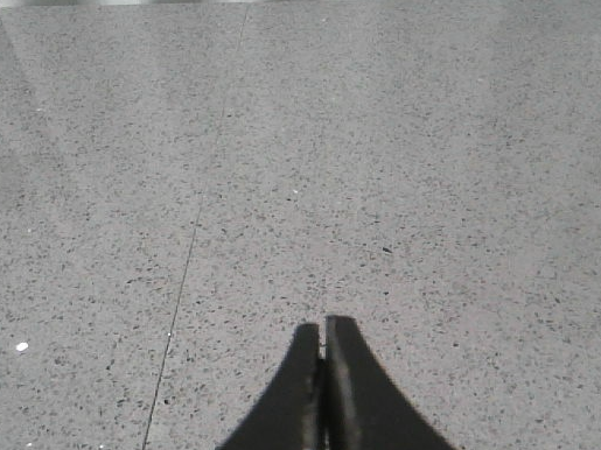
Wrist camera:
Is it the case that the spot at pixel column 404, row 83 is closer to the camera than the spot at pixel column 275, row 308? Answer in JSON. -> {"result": false}
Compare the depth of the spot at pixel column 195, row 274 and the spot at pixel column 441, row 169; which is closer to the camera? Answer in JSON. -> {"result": "spot at pixel column 195, row 274"}
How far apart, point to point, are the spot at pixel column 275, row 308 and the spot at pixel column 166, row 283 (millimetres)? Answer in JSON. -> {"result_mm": 69}
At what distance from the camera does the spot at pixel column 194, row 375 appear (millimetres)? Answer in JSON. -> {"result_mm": 301}
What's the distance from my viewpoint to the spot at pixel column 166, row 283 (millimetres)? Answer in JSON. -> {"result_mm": 346}
